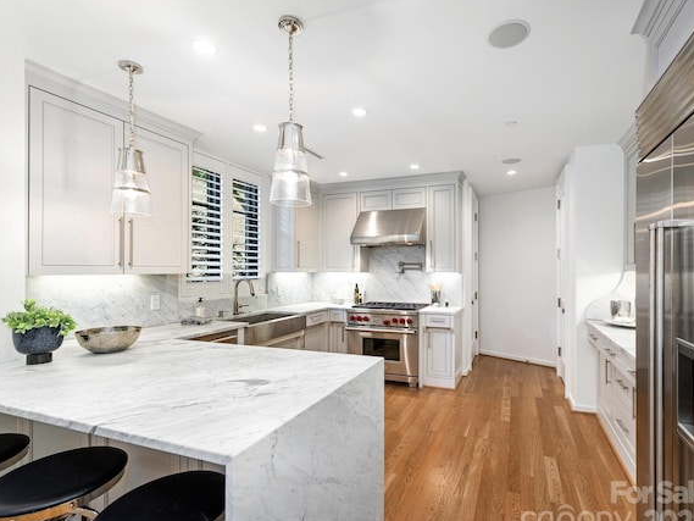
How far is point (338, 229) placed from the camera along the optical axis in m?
5.43

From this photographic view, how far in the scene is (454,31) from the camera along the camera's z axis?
73.8 inches

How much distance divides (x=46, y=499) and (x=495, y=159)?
4.33 meters

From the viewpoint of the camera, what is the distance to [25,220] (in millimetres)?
2013

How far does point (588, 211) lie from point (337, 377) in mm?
3252

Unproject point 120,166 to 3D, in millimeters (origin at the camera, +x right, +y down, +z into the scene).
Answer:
(-1263, -524, 2097)

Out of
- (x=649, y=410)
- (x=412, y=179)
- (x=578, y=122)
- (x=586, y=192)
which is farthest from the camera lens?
(x=412, y=179)

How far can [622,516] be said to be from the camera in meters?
2.17

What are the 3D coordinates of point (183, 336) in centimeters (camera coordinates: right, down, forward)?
(-123, 57, 284)

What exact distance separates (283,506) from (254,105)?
2.52m

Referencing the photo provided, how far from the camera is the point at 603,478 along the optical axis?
2.54 meters

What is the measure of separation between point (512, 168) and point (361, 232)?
1996 millimetres

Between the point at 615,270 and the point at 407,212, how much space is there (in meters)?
2.32

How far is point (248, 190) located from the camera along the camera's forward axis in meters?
4.51

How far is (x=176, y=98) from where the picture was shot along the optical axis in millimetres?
2609

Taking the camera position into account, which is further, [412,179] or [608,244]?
[412,179]

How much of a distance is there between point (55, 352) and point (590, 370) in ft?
14.2

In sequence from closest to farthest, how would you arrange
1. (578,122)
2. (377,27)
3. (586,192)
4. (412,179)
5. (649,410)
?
1. (649,410)
2. (377,27)
3. (578,122)
4. (586,192)
5. (412,179)

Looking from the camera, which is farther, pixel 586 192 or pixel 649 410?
pixel 586 192

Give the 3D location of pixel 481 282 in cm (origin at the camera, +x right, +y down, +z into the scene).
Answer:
(226, 37, 635)

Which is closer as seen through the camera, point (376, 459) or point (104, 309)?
point (376, 459)

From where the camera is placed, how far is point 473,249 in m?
5.84

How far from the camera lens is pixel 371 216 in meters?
5.09
